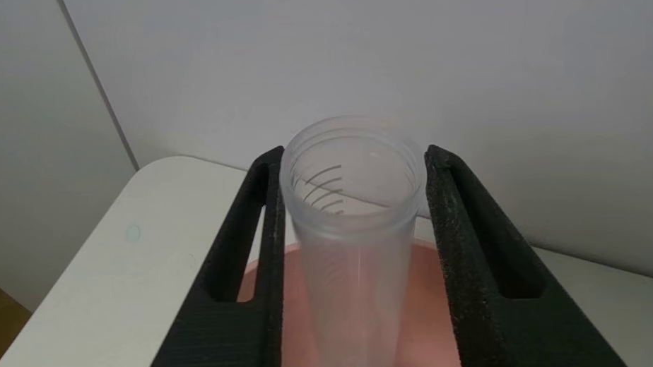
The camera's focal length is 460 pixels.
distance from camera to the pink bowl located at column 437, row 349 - 19.6 cm.
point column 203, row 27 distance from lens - 20.3 cm.
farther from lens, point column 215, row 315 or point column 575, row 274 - Point column 575, row 274.
